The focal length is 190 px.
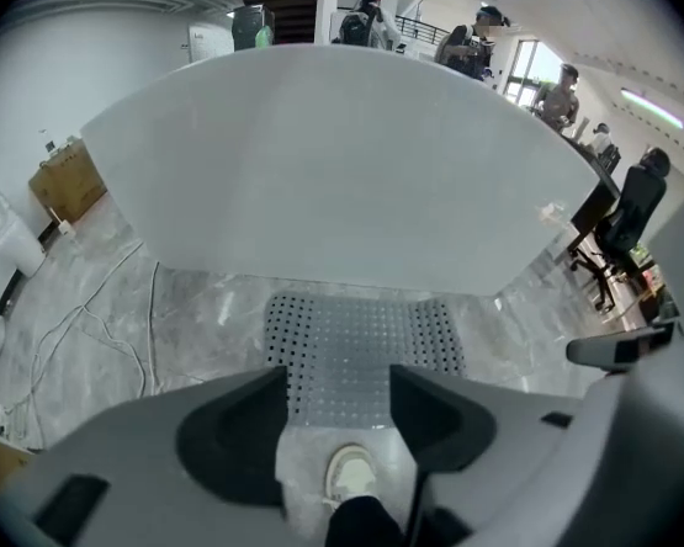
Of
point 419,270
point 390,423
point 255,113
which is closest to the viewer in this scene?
point 255,113

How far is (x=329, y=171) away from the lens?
12.97 inches

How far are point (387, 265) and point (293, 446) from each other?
1.749 feet

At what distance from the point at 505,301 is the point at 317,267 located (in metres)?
0.775

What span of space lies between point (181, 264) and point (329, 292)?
553mm

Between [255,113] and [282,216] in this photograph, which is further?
[282,216]

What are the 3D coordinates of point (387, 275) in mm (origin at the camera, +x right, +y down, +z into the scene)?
(140, 6, 563)

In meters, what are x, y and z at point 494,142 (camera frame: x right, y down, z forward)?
(0.279, -0.243, 0.242)

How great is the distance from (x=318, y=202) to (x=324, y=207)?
17 millimetres

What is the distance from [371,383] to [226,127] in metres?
0.641

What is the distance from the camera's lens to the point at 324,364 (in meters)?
0.453

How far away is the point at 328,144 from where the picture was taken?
289 millimetres

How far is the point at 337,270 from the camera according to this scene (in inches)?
21.88

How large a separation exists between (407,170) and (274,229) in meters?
0.329

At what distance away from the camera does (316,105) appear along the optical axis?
23.6 centimetres

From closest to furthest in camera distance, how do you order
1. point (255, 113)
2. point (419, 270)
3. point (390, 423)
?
point (255, 113), point (390, 423), point (419, 270)

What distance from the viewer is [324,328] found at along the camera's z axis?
1.666 ft

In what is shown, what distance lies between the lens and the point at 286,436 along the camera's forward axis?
1.138ft

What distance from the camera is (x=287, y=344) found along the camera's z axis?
47.3cm

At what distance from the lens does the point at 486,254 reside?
0.474m

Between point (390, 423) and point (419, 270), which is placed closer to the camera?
point (390, 423)

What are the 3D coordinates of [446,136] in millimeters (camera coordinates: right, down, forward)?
(181, -240, 255)

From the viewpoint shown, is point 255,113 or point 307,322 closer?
point 255,113
